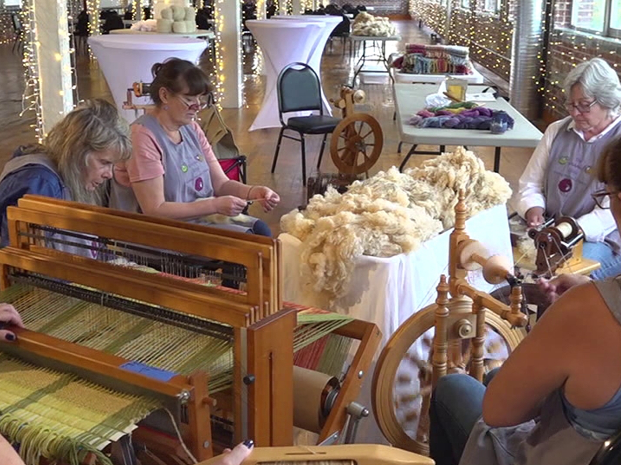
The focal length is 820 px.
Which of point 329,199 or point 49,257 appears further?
point 329,199

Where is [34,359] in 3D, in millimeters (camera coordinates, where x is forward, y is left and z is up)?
(1513, 512, -235)

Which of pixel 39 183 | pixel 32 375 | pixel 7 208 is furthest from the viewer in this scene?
pixel 39 183

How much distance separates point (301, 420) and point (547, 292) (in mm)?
567

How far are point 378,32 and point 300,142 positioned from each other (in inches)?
217

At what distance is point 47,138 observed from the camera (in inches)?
89.9

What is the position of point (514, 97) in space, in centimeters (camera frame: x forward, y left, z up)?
(909, -225, 149)

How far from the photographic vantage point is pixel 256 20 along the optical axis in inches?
354

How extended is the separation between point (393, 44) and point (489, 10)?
5.97 metres

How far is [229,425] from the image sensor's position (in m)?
1.53

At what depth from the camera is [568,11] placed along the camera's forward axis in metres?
8.70

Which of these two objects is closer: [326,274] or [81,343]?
[81,343]

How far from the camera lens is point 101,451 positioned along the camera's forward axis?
4.21 ft

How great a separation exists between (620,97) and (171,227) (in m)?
2.02

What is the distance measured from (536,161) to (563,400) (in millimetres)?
1959

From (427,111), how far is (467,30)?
36.6 feet

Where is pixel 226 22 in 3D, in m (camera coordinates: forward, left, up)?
(9.43, 0.97, 2.41)

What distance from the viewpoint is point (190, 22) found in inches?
314

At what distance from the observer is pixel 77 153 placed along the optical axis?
222cm

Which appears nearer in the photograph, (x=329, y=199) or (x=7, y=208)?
(x=7, y=208)

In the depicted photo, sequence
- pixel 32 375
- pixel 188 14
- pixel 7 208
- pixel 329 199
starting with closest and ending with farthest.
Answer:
1. pixel 32 375
2. pixel 7 208
3. pixel 329 199
4. pixel 188 14

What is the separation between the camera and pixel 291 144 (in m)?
7.44

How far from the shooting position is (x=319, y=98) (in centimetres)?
627
